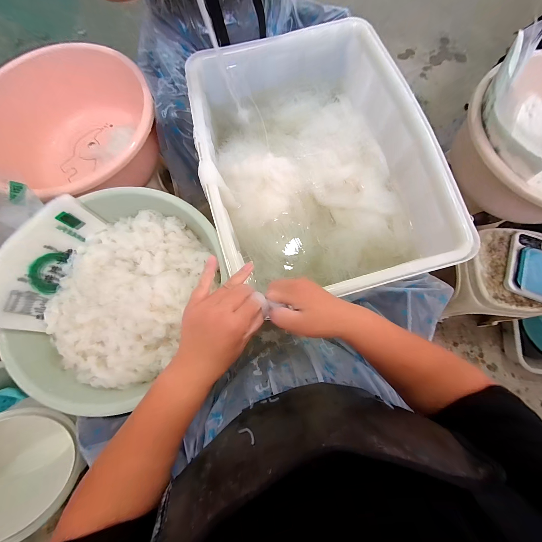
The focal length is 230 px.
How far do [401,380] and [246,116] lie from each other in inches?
29.12

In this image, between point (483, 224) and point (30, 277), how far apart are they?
4.723 feet

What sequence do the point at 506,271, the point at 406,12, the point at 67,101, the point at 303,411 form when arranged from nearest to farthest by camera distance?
1. the point at 303,411
2. the point at 506,271
3. the point at 67,101
4. the point at 406,12

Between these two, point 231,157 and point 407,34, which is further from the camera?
point 407,34

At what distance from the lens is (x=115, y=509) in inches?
9.14

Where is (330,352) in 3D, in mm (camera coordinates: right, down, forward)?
(126, 171, 486)

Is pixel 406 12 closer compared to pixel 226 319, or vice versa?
pixel 226 319

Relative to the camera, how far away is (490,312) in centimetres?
65.1

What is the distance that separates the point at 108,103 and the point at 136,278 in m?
0.650

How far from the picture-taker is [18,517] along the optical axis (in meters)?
0.620

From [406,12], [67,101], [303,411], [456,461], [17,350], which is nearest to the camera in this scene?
[456,461]

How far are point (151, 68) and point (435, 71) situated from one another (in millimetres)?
1327

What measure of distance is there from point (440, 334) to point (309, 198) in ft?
2.309

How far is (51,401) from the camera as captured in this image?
1.449ft

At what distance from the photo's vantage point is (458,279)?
680mm

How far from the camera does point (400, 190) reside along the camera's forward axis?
60.3 cm

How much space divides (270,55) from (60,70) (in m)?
0.579

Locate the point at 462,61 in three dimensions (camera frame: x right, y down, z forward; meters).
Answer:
(0.938, -1.027, 1.130)

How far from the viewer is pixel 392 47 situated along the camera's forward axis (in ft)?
3.924

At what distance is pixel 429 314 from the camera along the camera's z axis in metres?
0.438

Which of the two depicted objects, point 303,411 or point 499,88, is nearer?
point 303,411

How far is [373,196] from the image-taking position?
2.031ft

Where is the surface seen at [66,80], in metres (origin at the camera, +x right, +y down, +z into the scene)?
(-0.579, -0.539, 0.652)
